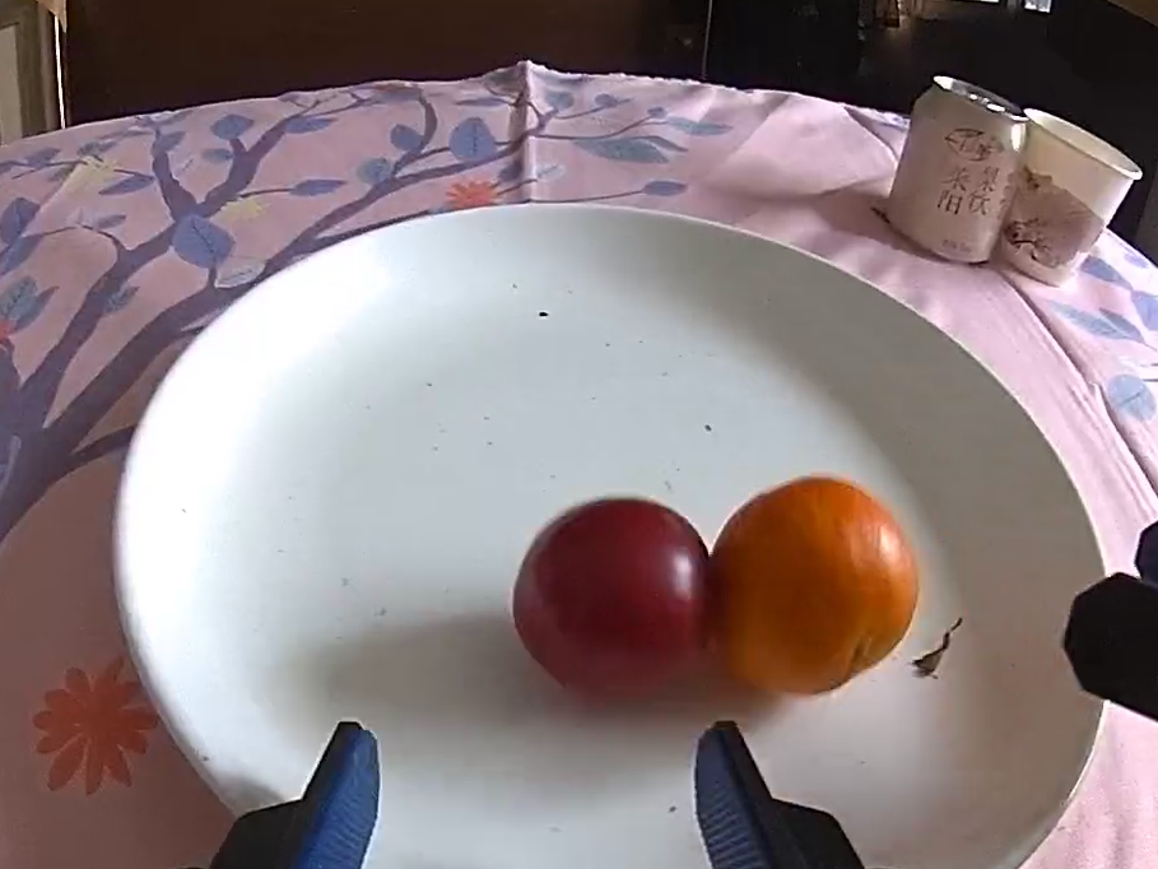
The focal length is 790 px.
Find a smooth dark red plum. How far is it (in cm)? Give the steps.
Pixel: (614, 593)
Edge pixels: (512, 599), (712, 599)
Size in the image = 712 − 512 = 200 px
True size ≈ 3.9 cm
Depth = focal length × true size / size in the image = 790 × 3.9 / 200 = 15.4 cm
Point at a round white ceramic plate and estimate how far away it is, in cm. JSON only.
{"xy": [340, 424], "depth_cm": 21.8}
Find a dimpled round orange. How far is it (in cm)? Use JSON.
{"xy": [814, 582], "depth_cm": 14.2}
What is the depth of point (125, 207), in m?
0.321
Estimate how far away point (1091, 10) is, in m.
0.833
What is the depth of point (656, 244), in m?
0.267
